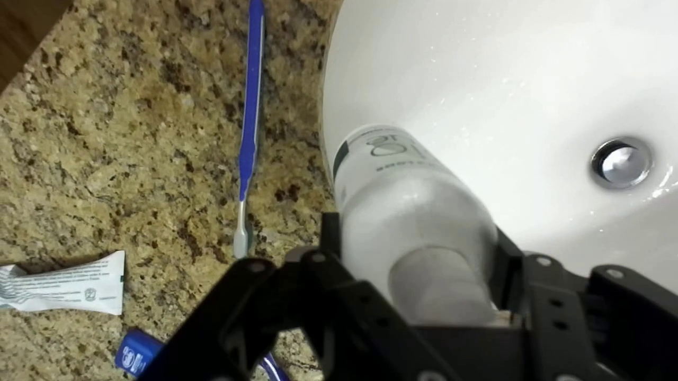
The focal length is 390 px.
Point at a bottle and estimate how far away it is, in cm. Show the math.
Location: (417, 225)
Edge pixels: (341, 238), (489, 215)
Size in the image = √((489 − 341)² + (238 − 215)²) = 150 px
Actual size ≈ 5.4 cm
Depth = focal length × actual size / size in the image = 390 × 5.4 / 150 = 14.0 cm
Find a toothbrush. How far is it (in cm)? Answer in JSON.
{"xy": [255, 33], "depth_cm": 25.5}
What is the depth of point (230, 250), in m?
0.32
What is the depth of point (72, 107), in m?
0.30
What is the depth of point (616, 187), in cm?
26.3
